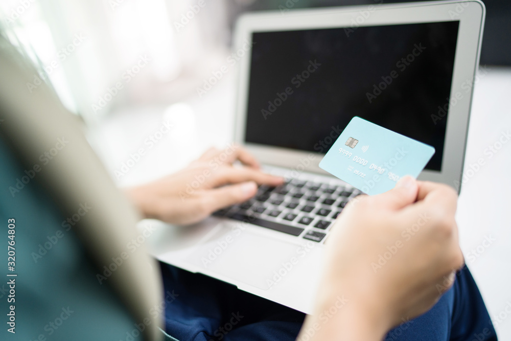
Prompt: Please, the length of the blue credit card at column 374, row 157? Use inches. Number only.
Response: 3.4

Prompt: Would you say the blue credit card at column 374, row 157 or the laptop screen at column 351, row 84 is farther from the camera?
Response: laptop screen

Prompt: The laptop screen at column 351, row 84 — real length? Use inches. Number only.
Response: 9.8

